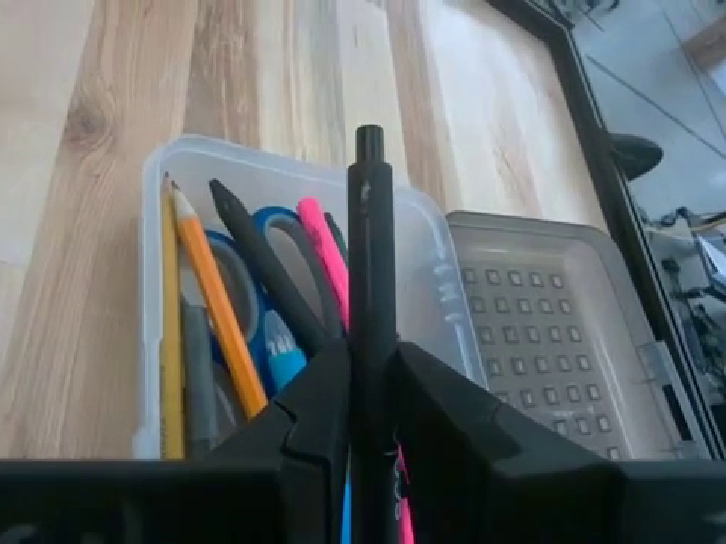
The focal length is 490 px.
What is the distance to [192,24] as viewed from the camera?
0.768 feet

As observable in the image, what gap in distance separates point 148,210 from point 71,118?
0.211ft

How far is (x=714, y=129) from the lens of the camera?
3.852 meters

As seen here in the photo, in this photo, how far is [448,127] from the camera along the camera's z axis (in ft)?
1.114

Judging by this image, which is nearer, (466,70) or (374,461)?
(374,461)

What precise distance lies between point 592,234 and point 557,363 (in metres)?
0.078

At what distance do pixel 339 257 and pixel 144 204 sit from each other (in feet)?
0.251

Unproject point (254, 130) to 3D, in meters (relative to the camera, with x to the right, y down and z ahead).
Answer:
(-0.052, -0.067, 0.231)

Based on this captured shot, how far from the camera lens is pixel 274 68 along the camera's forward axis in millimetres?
258

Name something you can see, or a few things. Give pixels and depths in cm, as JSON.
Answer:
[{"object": "yellow pencil", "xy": [173, 309], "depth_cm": 14.0}, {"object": "black pen", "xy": [365, 241], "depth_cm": 10.3}, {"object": "orange pencil", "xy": [221, 316], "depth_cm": 14.9}, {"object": "supply box", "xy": [165, 191], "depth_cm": 15.6}, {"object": "pink pen", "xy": [321, 248], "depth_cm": 19.6}, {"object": "blue-handled scissors", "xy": [319, 278], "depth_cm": 19.1}]

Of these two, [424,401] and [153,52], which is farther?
[153,52]

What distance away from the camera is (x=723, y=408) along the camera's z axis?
226.6cm

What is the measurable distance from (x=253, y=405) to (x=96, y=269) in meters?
0.073

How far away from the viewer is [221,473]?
0.034 meters

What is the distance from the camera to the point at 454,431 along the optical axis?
69 millimetres

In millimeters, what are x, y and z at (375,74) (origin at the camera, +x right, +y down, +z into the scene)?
(7, -125, 313)

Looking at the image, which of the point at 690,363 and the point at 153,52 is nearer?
the point at 153,52

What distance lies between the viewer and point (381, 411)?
94 millimetres
